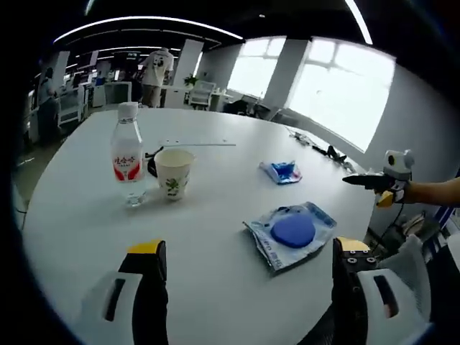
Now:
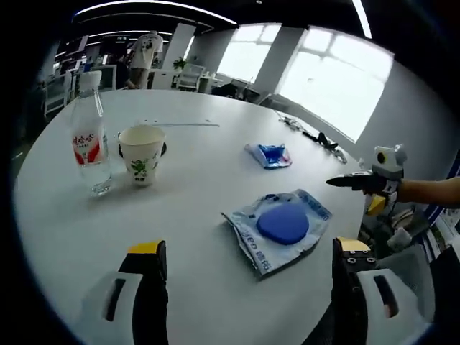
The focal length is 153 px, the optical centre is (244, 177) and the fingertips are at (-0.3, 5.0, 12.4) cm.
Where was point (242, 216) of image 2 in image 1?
[259, 225]
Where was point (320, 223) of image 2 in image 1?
[325, 230]
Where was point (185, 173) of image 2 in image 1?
[209, 189]
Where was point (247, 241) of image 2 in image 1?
[263, 244]
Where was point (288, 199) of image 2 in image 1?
[298, 210]
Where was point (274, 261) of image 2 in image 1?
[285, 260]
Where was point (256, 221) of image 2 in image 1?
[271, 228]
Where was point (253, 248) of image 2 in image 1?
[269, 249]
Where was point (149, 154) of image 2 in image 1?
[182, 174]
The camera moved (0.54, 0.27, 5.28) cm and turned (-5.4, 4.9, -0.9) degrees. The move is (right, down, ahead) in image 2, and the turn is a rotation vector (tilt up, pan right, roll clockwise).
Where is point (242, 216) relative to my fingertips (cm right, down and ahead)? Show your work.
Same point in image 1: (259, 225)
Lens distortion: small
With the camera's turn undone = (259, 225) rotated by (5.4, -4.9, 0.9) degrees = (245, 210)
Parallax in y = 210 - 216 = -6 px, too small to triangulate
Estimated depth ≈ 23.1 cm
Right of the camera ≈ -0.4 cm
Down from the camera ≈ 6.1 cm
Offset = (right, down, depth) - fingertips = (-0.4, 6.1, 23.1) - (-0.3, 5.0, 12.4) = (-0.1, 1.1, 10.7) cm
If I closed now, would that point be between the fingertips? no
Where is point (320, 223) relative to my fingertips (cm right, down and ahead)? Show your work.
Same point in image 1: (325, 230)
Lens distortion: too large to triangulate
Estimated depth ≈ 26.4 cm
Right of the camera ≈ 14.8 cm
Down from the camera ≈ 9.0 cm
Offset = (right, down, depth) - fingertips = (14.8, 9.0, 26.4) - (-0.3, 5.0, 12.4) = (15.1, 4.0, 14.0) cm
If I closed now, would that point be between the fingertips? no
